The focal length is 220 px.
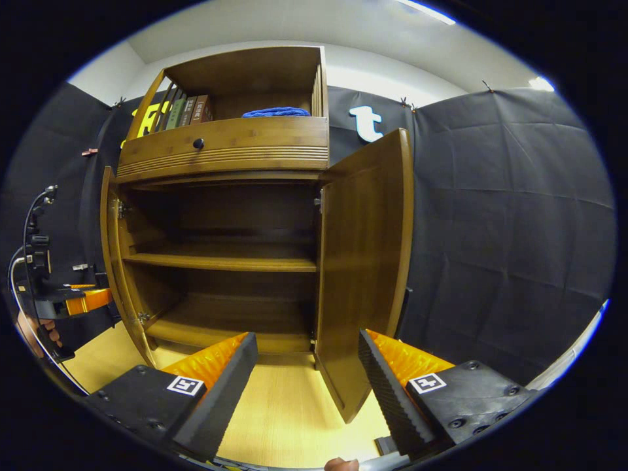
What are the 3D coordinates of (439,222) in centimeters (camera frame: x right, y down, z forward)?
(61.7, -7.4, 89.7)

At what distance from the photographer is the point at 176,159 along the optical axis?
358mm

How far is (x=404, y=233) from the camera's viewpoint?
0.160 metres

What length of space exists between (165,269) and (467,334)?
4.200 feet

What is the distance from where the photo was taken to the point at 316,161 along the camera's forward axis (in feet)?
1.296

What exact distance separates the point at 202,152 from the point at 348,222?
34.5 cm

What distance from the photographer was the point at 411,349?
9.8 cm

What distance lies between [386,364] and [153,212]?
0.730 metres

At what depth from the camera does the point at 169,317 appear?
21.95 inches

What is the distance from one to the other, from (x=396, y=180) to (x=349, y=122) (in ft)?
3.346

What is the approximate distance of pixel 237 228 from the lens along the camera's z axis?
0.762m

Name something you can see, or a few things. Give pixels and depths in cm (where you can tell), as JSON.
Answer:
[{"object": "blue cloth", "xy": [277, 112], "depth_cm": 46.3}, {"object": "dark knob", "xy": [198, 142], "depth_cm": 34.8}, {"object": "light wooden floor", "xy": [278, 412]}, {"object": "brown wooden shoe cabinet", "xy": [226, 147], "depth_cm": 37.3}]

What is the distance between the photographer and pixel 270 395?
0.383 m

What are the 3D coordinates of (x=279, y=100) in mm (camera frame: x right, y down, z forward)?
(-143, -666, 727)

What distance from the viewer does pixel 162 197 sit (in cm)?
58.4

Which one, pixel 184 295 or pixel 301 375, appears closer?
pixel 301 375

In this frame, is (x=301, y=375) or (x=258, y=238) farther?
(x=258, y=238)

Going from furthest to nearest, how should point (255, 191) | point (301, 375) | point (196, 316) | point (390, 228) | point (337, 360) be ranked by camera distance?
point (255, 191)
point (196, 316)
point (301, 375)
point (337, 360)
point (390, 228)
